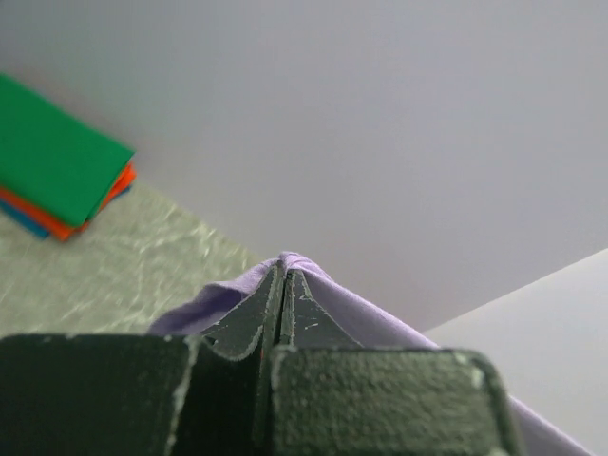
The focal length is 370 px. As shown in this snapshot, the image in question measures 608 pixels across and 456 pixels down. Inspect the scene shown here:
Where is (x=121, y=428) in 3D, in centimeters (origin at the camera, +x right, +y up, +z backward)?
(-1.4, -1.6, -2.9)

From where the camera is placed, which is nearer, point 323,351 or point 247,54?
point 323,351

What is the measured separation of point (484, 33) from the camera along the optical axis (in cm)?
57.0

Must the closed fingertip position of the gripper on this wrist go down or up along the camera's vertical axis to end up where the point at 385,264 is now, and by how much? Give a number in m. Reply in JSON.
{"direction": "down", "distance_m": 0.067}

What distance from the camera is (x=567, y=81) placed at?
613 millimetres

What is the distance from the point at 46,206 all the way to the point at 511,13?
2.428 ft

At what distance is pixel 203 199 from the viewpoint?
2.634 ft

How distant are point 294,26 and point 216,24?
0.402 feet

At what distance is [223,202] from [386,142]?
0.36m

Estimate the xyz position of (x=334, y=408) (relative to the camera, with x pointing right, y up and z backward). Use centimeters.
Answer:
(0.3, -1.4, -3.0)

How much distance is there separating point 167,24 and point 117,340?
0.66m

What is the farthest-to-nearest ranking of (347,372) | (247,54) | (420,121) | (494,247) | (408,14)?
(494,247), (420,121), (247,54), (408,14), (347,372)

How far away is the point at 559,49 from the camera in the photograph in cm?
58.2

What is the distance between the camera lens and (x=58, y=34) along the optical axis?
59.0 centimetres

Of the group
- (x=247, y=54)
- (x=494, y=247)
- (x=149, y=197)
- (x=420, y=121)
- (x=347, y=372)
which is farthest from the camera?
(x=494, y=247)

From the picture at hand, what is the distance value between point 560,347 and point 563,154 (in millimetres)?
436

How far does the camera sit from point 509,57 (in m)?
0.59

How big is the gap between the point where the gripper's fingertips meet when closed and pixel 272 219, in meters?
0.69

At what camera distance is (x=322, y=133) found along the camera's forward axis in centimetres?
69.1

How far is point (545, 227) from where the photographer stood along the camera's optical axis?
82.6 centimetres

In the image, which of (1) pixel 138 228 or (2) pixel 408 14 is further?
(1) pixel 138 228

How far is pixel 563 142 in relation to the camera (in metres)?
0.69

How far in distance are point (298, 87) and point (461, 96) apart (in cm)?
28.0

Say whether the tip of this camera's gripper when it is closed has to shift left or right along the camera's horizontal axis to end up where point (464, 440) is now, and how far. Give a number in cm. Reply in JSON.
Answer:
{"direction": "right", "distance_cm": 1.9}

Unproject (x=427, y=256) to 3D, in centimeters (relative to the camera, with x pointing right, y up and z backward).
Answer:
(30.2, -6.4, -90.0)

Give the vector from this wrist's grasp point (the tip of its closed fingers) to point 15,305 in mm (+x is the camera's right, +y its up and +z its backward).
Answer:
(-379, -83, -344)
